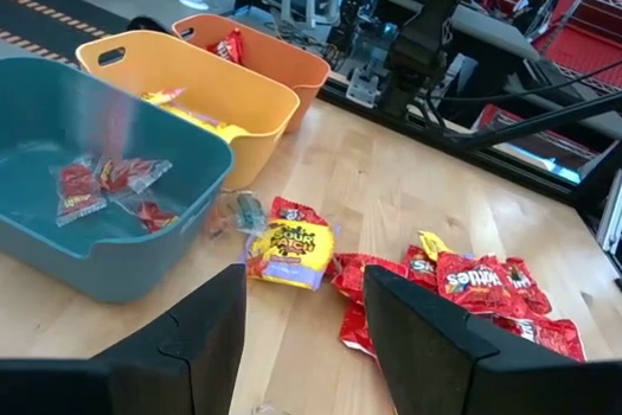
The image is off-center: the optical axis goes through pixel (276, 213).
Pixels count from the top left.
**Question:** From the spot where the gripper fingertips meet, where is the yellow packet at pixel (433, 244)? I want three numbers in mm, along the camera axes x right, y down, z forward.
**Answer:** (147, 12, 277)

